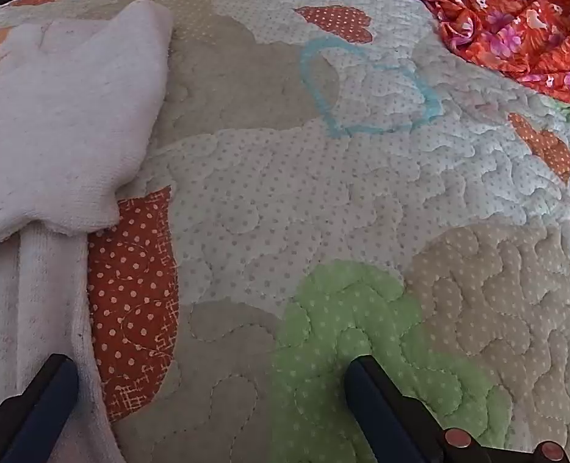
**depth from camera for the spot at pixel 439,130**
roughly 7.6 in

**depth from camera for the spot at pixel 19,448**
roughly 2.2 in

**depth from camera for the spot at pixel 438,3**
roughly 11.4 in

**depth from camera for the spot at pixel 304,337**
roughly 4.6 in

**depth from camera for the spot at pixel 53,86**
roughly 6.1 in

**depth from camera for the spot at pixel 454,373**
roughly 4.6 in

